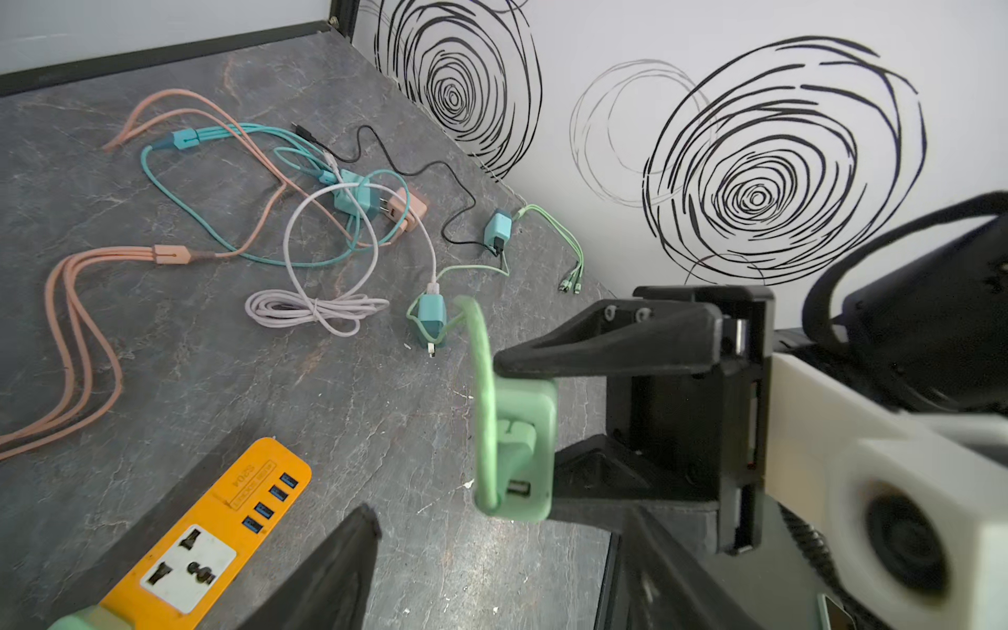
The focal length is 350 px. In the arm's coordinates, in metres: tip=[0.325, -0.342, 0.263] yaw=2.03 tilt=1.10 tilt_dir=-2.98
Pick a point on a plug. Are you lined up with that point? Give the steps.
Plug: at (516, 452)
Spot straight below the gripper: (333, 546)
Offset right in the picture ≈ 0.007 m
Offset up in the picture ≈ 0.019 m
Picture right, in the arm's axes = (cos(yaw), sin(yaw)) = (cos(2.03), sin(2.03)) = (-0.443, 0.896)
Picture up, in the arm's axes = (-sin(yaw), cos(yaw)) = (-0.896, -0.443)
Move = offset right · picture right + offset up · picture up = 0.007 · (-0.443, 0.896) + 0.019 · (-0.896, -0.443) = (-0.020, -0.002) m
New position = tip + move = (0.325, -0.342) + (-0.020, -0.002) = (0.305, -0.344) m
Length of the move = √((-0.020)² + (-0.002)²) = 0.02010 m
Lined up (within 0.02 m)? 0.02010 ≥ 0.02, so no
